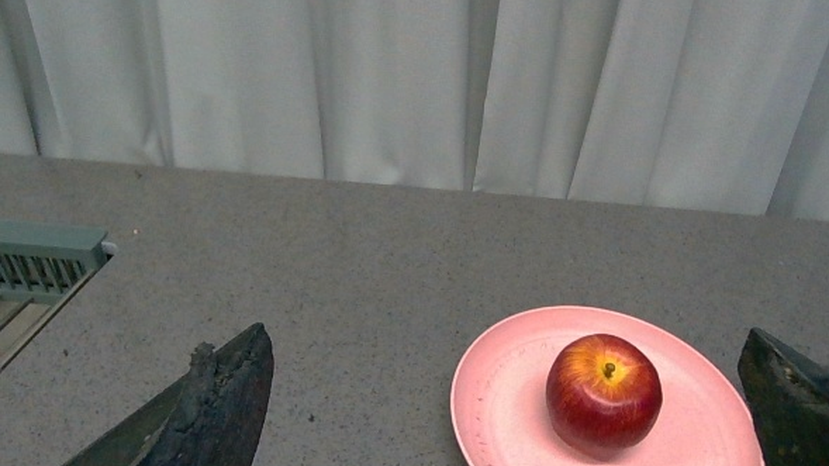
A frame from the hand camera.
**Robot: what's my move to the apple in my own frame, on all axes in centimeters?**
It's 9.4 centimetres to the right, 20.7 centimetres down and 19.2 centimetres forward.

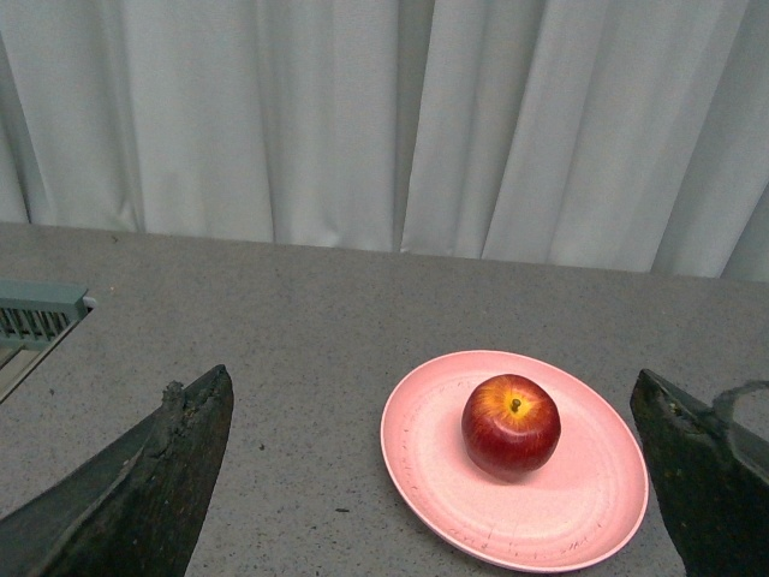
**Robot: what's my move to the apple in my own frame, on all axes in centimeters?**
It's 9.0 centimetres to the right, 20.7 centimetres down and 19.9 centimetres forward.

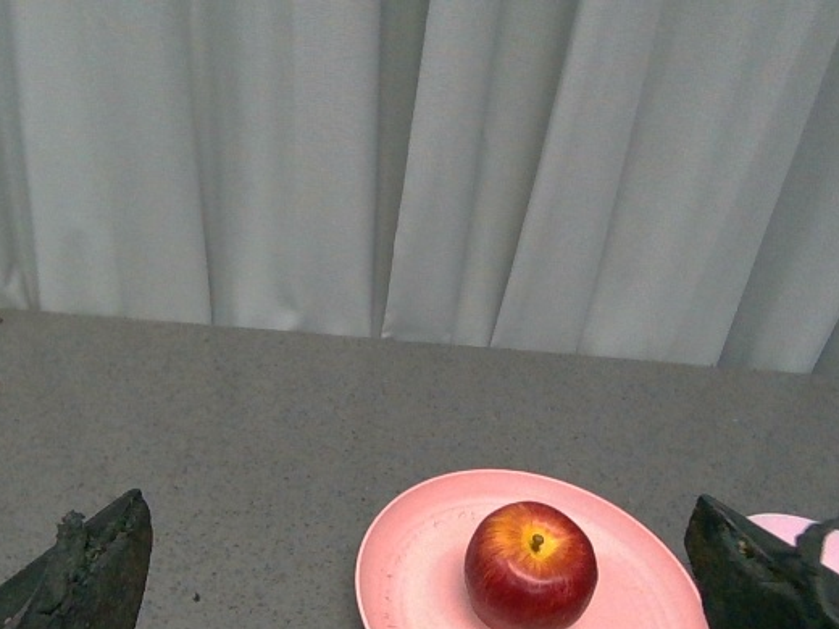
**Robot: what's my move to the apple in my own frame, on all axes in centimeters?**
It's 9.2 centimetres to the right, 20.7 centimetres down and 19.6 centimetres forward.

